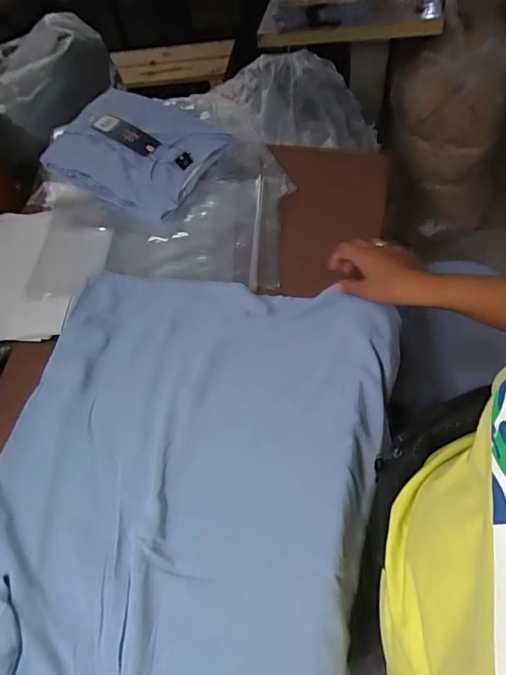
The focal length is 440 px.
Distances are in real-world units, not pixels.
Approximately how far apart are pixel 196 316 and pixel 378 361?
250 millimetres

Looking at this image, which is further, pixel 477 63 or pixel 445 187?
pixel 445 187

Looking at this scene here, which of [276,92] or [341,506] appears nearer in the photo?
[341,506]

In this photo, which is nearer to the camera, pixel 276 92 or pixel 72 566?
pixel 72 566

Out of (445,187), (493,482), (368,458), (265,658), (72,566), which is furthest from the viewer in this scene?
(445,187)

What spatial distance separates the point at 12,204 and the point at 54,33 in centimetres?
42.3

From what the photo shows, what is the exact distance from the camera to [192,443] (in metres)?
0.508

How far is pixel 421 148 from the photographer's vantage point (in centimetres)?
133.8

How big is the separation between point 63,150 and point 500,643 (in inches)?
33.12

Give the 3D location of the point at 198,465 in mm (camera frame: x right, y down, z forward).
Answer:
(-61, 145, 495)

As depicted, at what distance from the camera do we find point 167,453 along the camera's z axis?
1.651 ft

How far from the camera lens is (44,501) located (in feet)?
1.592

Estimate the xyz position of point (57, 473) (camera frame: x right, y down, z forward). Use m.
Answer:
(-0.224, 0.157, 0.503)

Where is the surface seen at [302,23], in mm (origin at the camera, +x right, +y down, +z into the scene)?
(140, -882, 1228)

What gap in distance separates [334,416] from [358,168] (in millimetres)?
496

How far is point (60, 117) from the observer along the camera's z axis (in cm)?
96.2

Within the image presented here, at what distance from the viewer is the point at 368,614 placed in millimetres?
570

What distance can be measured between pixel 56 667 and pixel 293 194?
684 millimetres

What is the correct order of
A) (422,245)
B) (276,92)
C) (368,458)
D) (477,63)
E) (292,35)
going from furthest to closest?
1. (422,245)
2. (292,35)
3. (477,63)
4. (276,92)
5. (368,458)

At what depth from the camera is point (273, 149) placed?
787mm

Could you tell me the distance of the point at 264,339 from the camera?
1.890 feet

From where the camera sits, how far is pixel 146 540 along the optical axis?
17.61 inches

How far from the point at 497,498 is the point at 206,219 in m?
0.598
